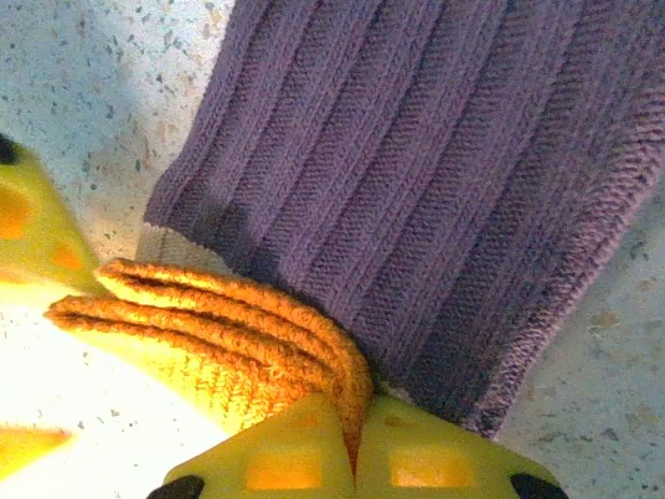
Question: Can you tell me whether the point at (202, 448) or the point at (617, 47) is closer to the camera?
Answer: The nearer one is the point at (617, 47).

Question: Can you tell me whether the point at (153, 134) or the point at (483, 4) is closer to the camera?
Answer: The nearer one is the point at (483, 4).

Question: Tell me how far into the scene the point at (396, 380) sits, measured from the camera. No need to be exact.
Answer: That's 9 centimetres.

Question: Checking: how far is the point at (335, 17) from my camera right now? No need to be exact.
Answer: Looks like 9 centimetres.

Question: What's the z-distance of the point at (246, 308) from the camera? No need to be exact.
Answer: The point at (246, 308) sits about 9 centimetres away.

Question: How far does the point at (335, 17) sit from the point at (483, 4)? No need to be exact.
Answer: approx 3 centimetres

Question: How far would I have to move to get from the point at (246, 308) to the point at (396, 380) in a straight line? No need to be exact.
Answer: About 3 centimetres, straight-line.

